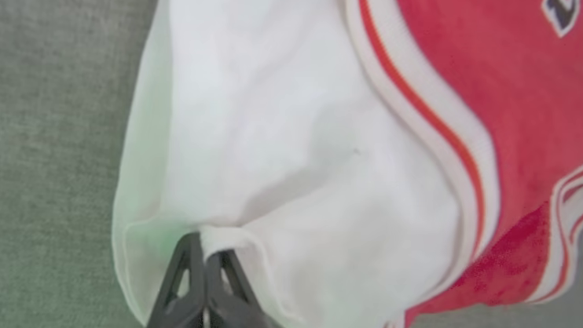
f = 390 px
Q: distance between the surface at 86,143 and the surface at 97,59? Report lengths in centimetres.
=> About 2.2 centimeters.
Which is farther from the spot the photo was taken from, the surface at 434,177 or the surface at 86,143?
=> The surface at 434,177.
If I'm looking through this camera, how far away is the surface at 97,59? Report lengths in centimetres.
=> About 9.2 centimeters.
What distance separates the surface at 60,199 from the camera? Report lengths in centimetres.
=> About 9.2 centimeters.
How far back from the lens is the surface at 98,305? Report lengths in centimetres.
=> About 10.0 centimeters.
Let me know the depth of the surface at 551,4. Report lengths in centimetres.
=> About 17.0 centimeters.
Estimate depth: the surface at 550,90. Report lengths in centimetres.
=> About 16.3 centimeters.
